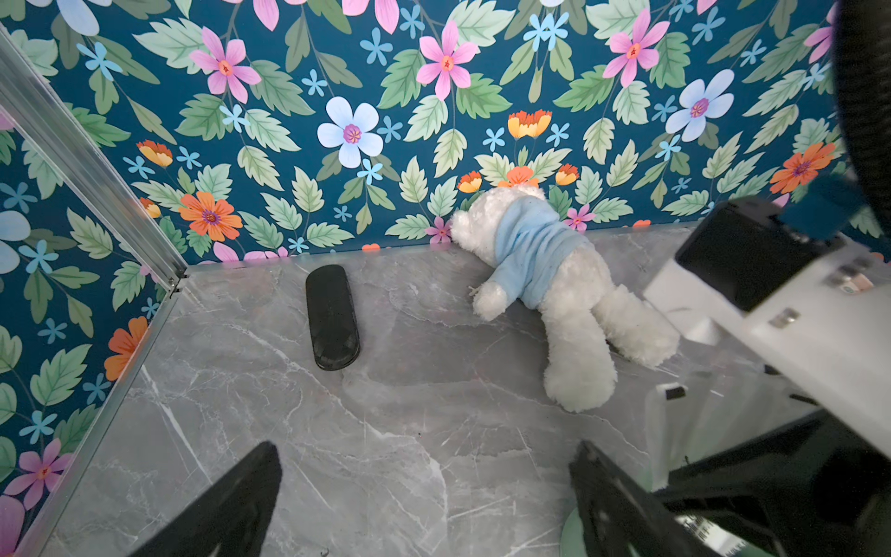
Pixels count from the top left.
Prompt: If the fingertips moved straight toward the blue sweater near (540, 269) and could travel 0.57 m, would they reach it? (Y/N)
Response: Y

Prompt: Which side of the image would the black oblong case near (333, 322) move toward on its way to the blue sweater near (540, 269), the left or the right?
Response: right

